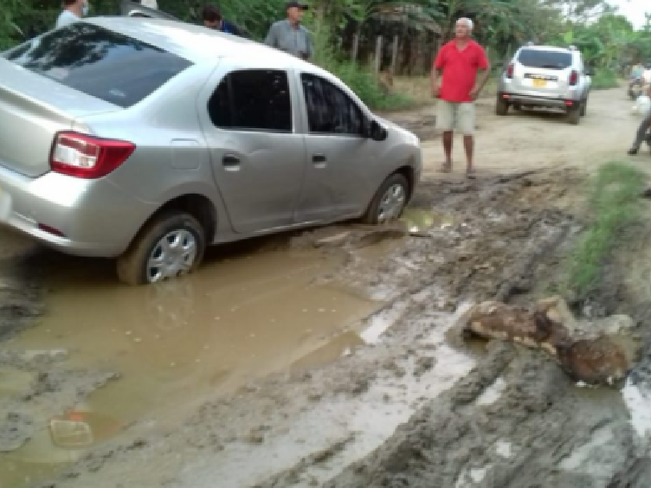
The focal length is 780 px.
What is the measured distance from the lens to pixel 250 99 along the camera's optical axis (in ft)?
17.9

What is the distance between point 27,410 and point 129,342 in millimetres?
941

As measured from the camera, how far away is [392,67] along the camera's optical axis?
19992 millimetres

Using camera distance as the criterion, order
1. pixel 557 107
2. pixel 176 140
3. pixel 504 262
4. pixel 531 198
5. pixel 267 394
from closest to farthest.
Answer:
pixel 267 394
pixel 176 140
pixel 504 262
pixel 531 198
pixel 557 107

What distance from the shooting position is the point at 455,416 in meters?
3.94

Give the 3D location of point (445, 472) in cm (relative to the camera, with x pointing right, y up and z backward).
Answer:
(52, -100, -341)

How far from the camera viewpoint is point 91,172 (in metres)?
4.39

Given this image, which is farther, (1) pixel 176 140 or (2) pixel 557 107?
(2) pixel 557 107

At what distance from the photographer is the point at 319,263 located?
20.3ft

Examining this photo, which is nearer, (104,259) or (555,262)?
(104,259)

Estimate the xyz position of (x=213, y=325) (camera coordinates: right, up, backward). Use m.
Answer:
(-0.69, -0.51, -4.80)

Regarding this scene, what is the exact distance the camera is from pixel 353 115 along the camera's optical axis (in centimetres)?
654

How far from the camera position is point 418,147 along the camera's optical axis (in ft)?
25.0

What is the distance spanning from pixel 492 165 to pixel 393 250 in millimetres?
4729

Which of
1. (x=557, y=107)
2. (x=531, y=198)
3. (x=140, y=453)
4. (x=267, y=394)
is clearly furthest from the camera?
(x=557, y=107)

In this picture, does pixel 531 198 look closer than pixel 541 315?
No

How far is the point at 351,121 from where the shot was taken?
652cm

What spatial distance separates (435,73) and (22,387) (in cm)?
701

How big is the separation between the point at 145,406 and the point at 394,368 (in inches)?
57.7

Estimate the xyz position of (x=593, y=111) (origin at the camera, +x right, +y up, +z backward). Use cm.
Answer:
(751, 373, -2194)

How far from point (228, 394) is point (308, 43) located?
23.1 ft

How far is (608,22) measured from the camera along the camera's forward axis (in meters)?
52.4

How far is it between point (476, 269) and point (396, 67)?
1600cm
